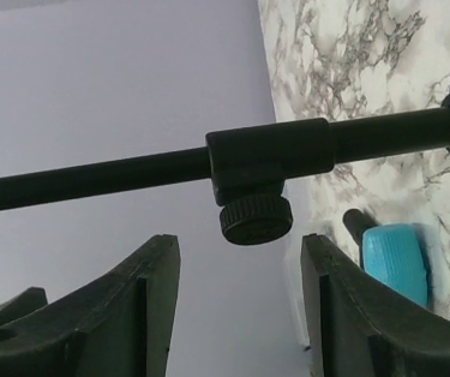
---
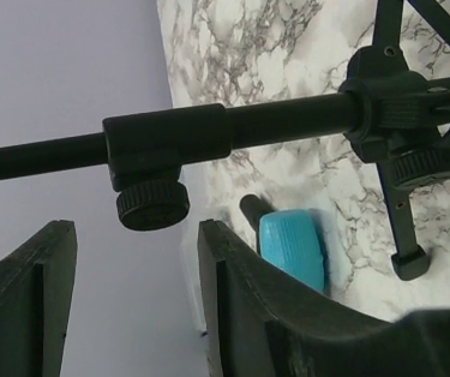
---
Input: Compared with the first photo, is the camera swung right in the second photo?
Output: Yes.
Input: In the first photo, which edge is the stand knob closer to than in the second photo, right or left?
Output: Right.
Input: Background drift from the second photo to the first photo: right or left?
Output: Right.
